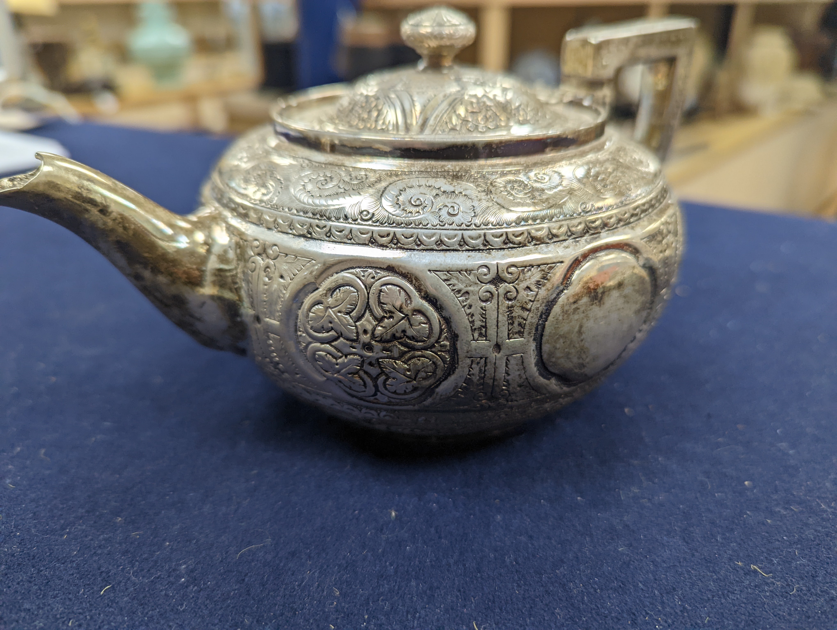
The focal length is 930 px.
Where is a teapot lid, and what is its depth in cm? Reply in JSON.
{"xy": [436, 105], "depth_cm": 26.6}
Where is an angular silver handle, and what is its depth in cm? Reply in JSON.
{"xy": [628, 49], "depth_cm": 29.9}
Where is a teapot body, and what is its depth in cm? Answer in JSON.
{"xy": [447, 276], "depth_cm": 24.0}
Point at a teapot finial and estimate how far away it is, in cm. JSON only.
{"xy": [438, 34], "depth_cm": 27.2}
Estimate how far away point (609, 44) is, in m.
0.292
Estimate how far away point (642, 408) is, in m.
0.316
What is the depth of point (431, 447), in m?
0.292
